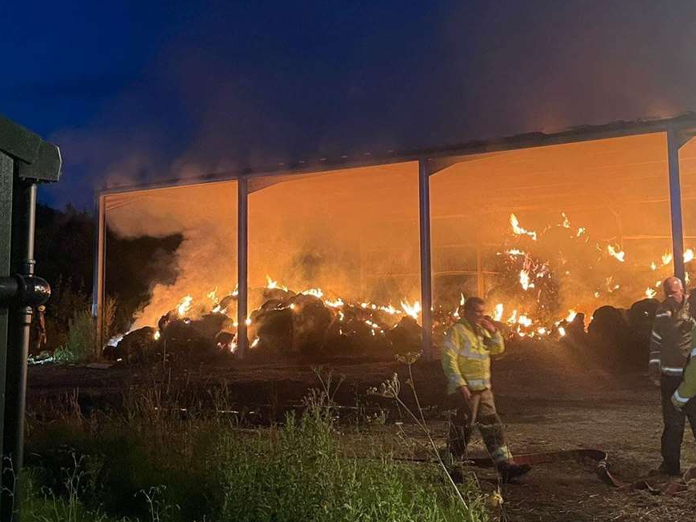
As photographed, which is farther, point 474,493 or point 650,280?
point 650,280

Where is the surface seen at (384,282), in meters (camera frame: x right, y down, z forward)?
(0.91, 0.53, 19.85)

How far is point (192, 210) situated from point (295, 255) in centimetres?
309

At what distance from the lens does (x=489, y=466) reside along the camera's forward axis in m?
7.10

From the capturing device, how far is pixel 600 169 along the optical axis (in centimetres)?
1673

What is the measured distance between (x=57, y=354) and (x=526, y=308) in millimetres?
10800

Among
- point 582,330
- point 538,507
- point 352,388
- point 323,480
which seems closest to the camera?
point 323,480

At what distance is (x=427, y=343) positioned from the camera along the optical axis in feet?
49.3

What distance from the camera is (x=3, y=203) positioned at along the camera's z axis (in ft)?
10.0

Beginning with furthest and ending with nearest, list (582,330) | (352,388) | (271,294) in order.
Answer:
(271,294) > (582,330) > (352,388)

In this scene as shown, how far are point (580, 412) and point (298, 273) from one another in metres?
11.0

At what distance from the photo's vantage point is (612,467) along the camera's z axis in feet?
23.1

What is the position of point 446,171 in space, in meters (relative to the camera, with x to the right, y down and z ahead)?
(2.11, -1.91, 16.84)

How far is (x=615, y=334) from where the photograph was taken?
48.0 feet

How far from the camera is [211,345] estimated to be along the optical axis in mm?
18227

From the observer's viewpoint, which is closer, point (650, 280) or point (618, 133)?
point (618, 133)

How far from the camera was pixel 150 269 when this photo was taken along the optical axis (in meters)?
22.6

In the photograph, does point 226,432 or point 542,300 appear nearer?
point 226,432

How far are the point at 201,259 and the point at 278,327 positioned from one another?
4.26 m

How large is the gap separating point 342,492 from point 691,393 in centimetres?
267

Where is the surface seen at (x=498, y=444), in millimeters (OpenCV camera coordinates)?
(1229, 1491, 6587)

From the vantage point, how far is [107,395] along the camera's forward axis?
39.6 ft

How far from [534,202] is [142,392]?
42.0 feet
